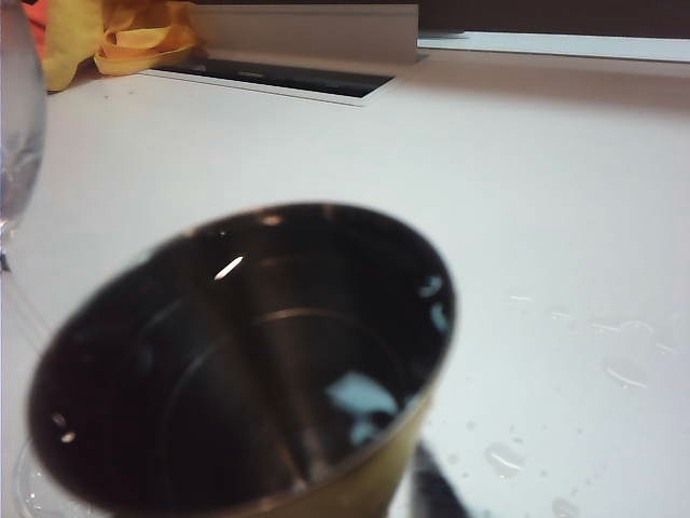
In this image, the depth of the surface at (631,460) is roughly 154 mm.
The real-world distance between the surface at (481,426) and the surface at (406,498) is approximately 36 mm.
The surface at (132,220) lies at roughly 327 mm from the camera.
